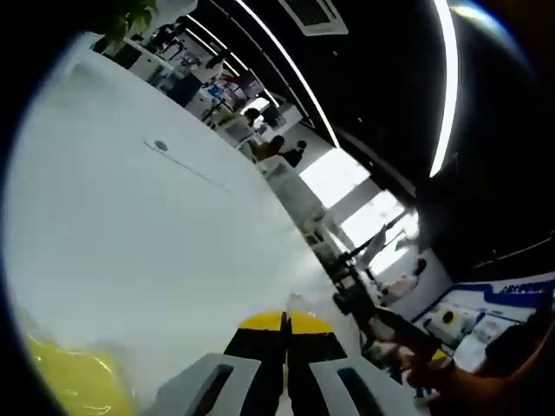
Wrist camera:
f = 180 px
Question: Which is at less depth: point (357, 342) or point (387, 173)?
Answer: Point (357, 342).

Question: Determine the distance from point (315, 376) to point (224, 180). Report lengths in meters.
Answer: Roughly 0.53 meters.

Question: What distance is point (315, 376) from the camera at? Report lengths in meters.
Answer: Roughly 0.05 meters.

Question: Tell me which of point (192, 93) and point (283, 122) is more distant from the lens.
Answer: Point (283, 122).

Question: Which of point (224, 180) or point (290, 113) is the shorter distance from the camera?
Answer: Point (224, 180).

